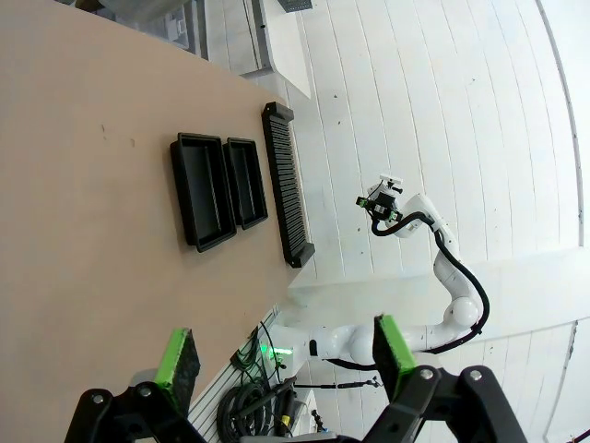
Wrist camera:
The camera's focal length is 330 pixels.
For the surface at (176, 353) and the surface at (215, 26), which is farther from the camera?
the surface at (215, 26)
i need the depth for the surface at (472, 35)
169.8 cm
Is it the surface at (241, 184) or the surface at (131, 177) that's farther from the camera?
the surface at (241, 184)
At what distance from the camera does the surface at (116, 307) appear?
35.9 cm
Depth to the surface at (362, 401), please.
225.3 cm
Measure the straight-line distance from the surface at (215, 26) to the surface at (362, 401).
305.8 cm
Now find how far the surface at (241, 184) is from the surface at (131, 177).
33.8 cm
